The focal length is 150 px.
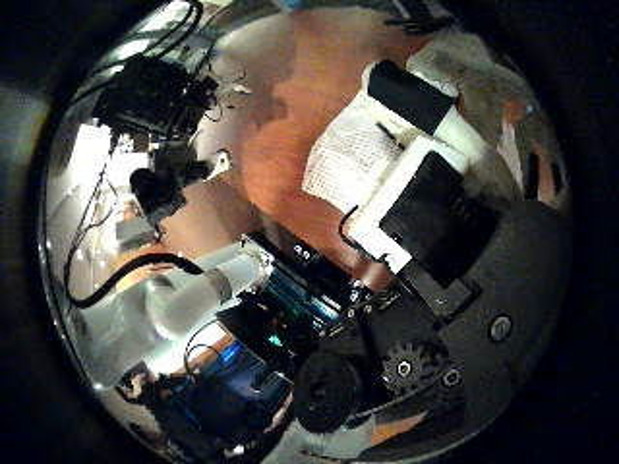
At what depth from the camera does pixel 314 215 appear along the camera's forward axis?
0.849ft

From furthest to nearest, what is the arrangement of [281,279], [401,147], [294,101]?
1. [281,279]
2. [294,101]
3. [401,147]

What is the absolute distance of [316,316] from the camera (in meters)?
0.382

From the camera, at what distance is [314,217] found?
0.852 ft

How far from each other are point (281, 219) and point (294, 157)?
12.3 cm

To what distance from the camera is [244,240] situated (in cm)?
43.1

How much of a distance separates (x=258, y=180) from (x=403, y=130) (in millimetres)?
279

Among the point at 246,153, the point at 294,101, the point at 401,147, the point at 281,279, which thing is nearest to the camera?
the point at 401,147

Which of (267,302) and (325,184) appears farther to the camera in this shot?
(267,302)

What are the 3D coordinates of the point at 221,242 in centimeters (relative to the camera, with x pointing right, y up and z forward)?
(-108.7, -19.1, 176.0)

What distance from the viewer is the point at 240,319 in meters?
0.389

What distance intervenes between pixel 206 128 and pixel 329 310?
2.222ft

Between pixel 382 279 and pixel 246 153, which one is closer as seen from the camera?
pixel 382 279

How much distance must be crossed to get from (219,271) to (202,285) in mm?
58

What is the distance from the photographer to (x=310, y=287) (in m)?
0.371

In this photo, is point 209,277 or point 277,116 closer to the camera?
point 277,116

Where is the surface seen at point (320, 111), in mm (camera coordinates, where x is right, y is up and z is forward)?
(28, 202, 208)

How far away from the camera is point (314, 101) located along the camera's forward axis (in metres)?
0.207

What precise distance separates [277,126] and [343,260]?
0.940 ft

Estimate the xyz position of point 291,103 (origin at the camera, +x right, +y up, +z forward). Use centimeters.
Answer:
(-2.5, 24.1, 22.6)

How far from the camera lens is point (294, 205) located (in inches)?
10.73

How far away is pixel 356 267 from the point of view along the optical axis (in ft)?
0.797

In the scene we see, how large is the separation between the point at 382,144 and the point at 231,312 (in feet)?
1.812
